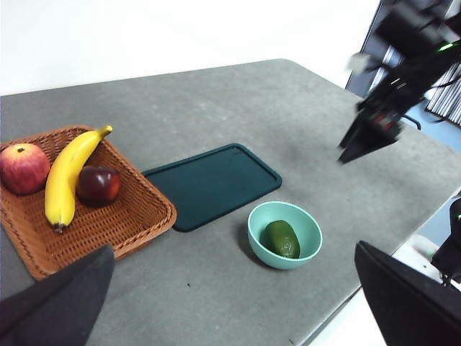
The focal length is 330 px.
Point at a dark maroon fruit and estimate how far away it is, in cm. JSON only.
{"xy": [98, 184], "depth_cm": 50.0}
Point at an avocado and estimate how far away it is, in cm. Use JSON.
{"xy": [281, 240], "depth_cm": 51.0}
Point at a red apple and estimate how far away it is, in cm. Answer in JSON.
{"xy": [23, 168], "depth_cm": 48.8}
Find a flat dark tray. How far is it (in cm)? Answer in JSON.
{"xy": [212, 184], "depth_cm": 64.9}
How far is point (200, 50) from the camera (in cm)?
104.2
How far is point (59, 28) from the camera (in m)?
0.73
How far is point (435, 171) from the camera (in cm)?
86.7
